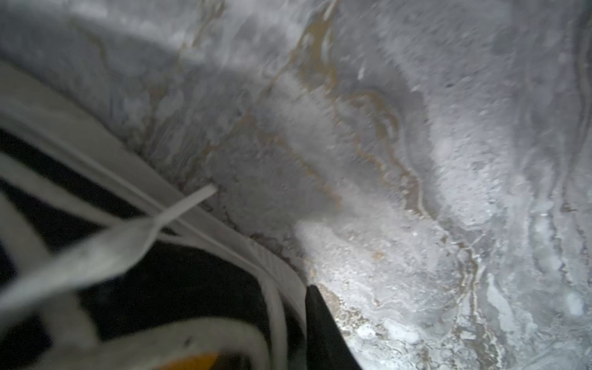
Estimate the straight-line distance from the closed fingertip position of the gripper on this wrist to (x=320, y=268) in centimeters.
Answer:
4.7

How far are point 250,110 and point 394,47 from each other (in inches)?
3.10

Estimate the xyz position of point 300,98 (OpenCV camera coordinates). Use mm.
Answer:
(7, -39, 106)

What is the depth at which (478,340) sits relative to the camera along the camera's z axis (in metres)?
0.179

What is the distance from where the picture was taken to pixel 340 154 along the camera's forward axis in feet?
0.383

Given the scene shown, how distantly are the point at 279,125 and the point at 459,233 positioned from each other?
143 mm

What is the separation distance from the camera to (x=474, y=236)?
0.480ft

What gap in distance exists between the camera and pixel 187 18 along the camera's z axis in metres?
0.090

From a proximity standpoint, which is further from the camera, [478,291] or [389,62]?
[478,291]

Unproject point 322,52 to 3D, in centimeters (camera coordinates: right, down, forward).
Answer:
(1.8, -5.8, 10.1)

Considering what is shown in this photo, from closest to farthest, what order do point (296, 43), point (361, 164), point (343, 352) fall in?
point (343, 352) → point (296, 43) → point (361, 164)

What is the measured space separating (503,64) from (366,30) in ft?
0.273

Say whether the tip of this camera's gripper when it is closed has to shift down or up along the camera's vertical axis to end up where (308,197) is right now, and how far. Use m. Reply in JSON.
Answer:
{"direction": "up", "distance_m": 0.042}

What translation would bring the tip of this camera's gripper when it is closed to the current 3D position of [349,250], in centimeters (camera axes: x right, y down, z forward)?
(4.0, -0.8, 4.0)

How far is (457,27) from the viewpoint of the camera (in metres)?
0.106

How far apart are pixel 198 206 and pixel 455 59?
6.21 inches

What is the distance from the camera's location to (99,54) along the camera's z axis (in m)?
0.090

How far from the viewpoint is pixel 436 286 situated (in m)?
0.155

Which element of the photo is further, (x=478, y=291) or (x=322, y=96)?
(x=478, y=291)

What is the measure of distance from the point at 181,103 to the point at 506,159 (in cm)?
19.5

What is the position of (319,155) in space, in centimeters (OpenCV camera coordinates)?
(1.8, -1.3, 11.5)

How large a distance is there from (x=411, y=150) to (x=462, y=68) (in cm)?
4.7

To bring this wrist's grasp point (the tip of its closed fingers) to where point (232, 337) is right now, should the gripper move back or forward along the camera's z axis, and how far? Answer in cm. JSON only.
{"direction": "back", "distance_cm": 3.1}

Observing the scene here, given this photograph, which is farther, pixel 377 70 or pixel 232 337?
pixel 377 70

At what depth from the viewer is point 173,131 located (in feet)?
0.334

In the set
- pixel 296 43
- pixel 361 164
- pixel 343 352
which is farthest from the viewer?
pixel 361 164

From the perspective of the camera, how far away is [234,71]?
98 millimetres
